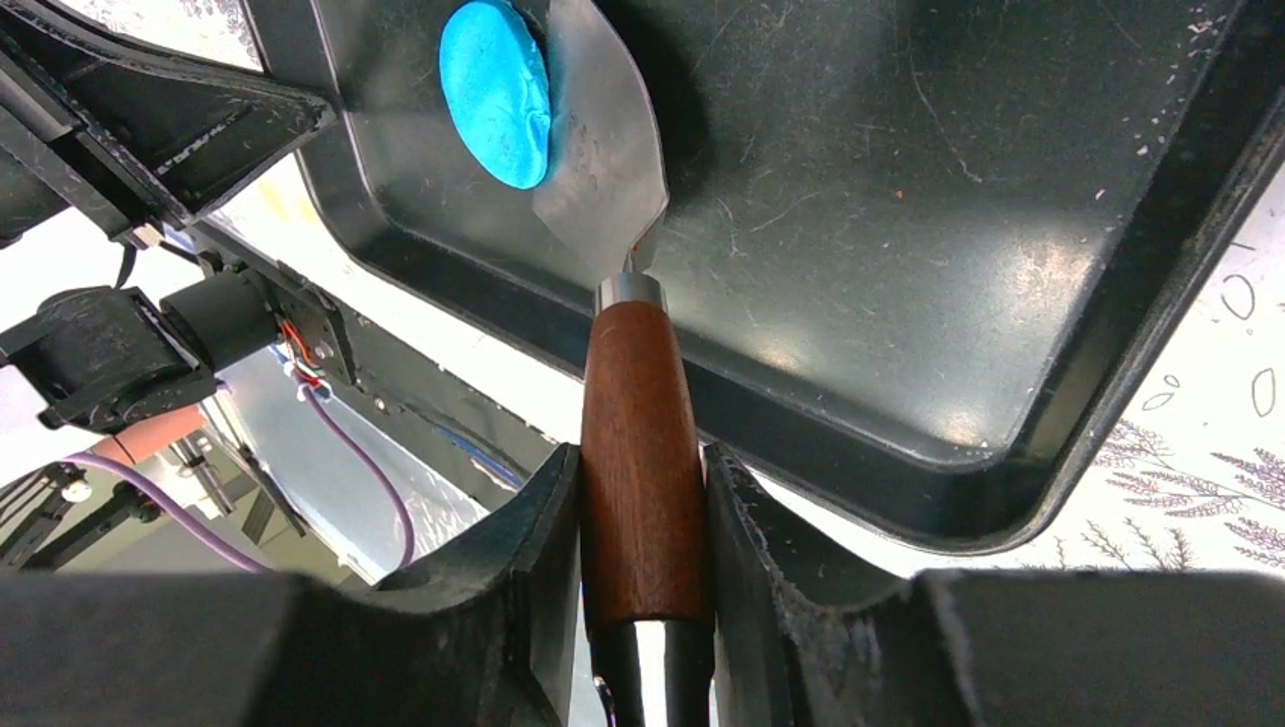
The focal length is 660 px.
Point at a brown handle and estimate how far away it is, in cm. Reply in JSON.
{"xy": [644, 549], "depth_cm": 11.1}
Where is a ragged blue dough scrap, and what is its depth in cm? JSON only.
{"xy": [488, 59], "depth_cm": 22.4}
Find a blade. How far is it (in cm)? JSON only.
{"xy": [600, 203], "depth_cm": 22.6}
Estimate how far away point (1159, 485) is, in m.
0.171
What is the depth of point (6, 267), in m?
0.613
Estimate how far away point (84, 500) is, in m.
1.186
